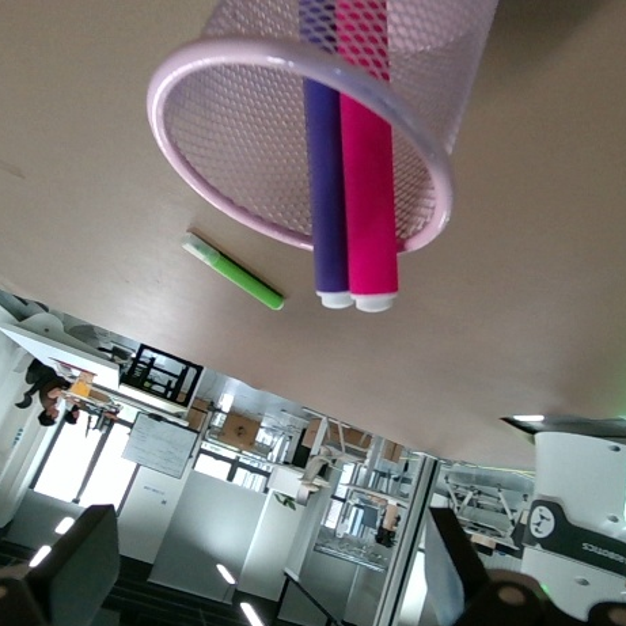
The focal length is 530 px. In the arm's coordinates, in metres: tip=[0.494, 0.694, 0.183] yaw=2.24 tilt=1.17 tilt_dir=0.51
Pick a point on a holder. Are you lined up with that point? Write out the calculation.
Holder: at (243, 151)
Where the gripper would land if it went straight down: (435, 67)
Gap right in the image ≈ -0.051 m
Gap up in the image ≈ 0.023 m (measured in the arm's xy plane; from this camera angle, the point appears below the landing spot)
Image right, in the arm's axes = (cos(yaw), sin(yaw)) = (cos(2.24), sin(2.24)) = (-0.620, 0.784)
Image up, in the arm's axes = (-sin(yaw), cos(yaw)) = (-0.784, -0.620)
Move = gap right * image right + gap up * image up = -0.051 * (-0.620, 0.784) + 0.023 * (-0.784, -0.620) = (0.014, -0.054) m
Goal = tip + move = (0.494, 0.694) + (0.014, -0.054) = (0.508, 0.640) m
Distance to move = sqrt(0.014^2 + (-0.054)^2) = 0.056 m
Lined up (within 0.02 m)? 0.056 >= 0.02, so no
